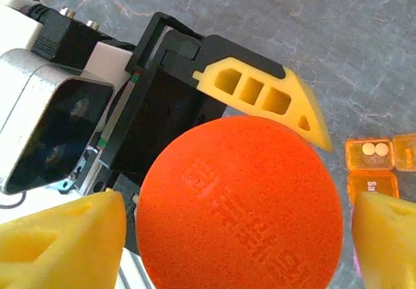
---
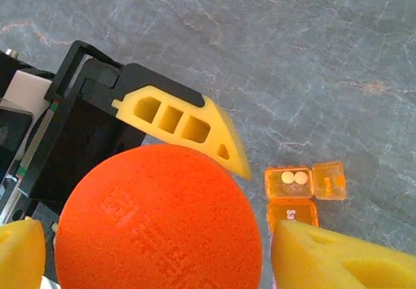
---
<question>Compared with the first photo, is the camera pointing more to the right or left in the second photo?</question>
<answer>right</answer>
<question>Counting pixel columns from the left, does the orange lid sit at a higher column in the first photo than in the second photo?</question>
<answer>yes</answer>
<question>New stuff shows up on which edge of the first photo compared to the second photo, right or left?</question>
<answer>left</answer>
